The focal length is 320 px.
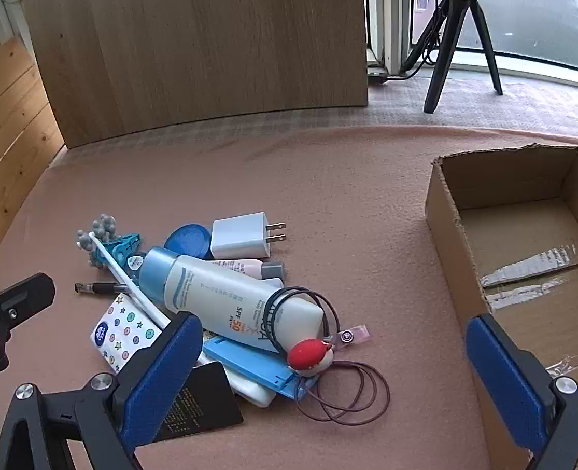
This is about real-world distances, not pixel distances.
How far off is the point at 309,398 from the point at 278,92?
1.163 ft

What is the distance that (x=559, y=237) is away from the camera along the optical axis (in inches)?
8.20

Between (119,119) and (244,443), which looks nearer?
(244,443)

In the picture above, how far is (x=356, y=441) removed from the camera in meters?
0.170

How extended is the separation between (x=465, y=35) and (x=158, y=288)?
0.556 metres

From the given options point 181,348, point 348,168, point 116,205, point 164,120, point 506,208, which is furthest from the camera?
point 164,120

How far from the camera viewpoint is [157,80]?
15.59 inches

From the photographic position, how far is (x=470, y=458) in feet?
0.466

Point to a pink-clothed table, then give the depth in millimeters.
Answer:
[383,185], 291 millimeters

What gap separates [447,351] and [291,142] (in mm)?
268

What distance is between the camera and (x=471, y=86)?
0.381 m

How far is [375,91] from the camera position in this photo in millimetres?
401

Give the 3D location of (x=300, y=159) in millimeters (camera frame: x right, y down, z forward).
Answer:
(11, -81, 334)

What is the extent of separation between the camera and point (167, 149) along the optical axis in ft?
1.317

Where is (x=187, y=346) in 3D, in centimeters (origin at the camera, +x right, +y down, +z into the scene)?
(-3.5, 3.7, 10.0)

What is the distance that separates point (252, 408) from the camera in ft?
0.644

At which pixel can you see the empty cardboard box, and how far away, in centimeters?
[560, 278], 18.9 centimeters

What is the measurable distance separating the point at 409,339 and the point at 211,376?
13.7 centimetres
